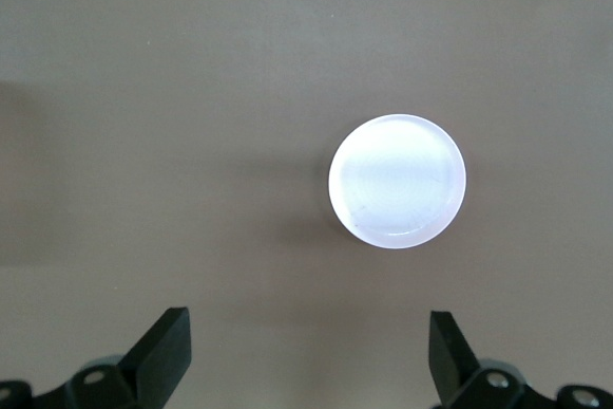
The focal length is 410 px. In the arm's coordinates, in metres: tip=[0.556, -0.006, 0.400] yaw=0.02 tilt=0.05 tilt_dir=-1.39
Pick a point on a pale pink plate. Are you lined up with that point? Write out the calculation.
Pale pink plate: pixel (396, 181)
Going straight down, the gripper lands at: (327, 168)
Gap right in the picture ≈ 0.094 m
Gap up in the picture ≈ -0.018 m
Picture right, in the arm's axes = (cos(yaw), sin(yaw)) = (cos(0.02), sin(0.02)) = (1.000, 0.020)
Picture up, in the arm's axes = (-sin(yaw), cos(yaw)) = (-0.020, 1.000)
Move = gap right · picture right + gap up · picture up = 0.094 · (1.000, 0.020) + (-0.018) · (-0.020, 1.000) = (0.094, -0.016) m
New position = tip + move = (0.556, -0.006) + (0.094, -0.016) = (0.650, -0.022) m
Distance to move = √(0.094² + (-0.016)²) = 0.095 m
Lined up (within 0.02 m)? 0.095 ≥ 0.02, so no
